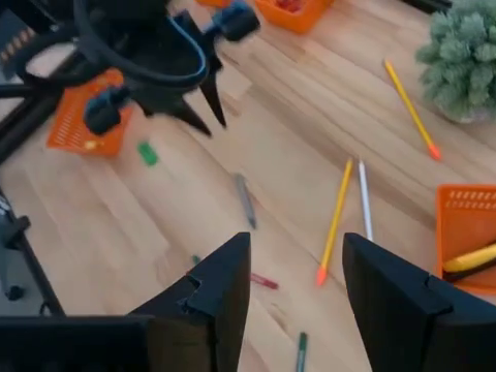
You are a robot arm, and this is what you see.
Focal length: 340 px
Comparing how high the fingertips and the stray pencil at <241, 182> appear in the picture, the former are lower.
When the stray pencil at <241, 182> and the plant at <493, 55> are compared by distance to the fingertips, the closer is the plant.
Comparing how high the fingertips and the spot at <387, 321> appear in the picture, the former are higher.
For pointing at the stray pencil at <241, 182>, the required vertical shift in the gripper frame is down.
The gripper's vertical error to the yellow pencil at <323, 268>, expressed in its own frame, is 0.188 metres down.
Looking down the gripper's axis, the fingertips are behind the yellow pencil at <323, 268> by 0.264 metres.
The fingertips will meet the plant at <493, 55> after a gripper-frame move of 0.210 metres right, 0.063 metres up and 0.256 metres forward.
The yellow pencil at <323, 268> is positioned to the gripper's right.
